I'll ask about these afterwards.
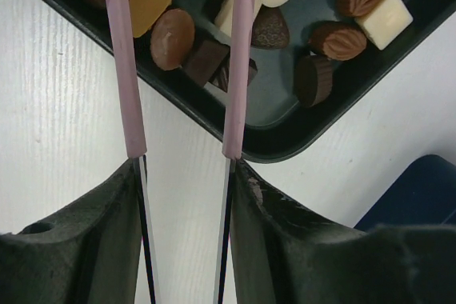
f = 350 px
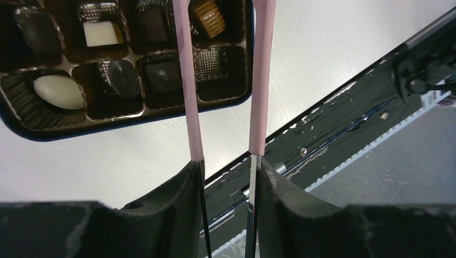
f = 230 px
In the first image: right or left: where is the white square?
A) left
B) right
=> B
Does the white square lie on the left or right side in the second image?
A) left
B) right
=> A
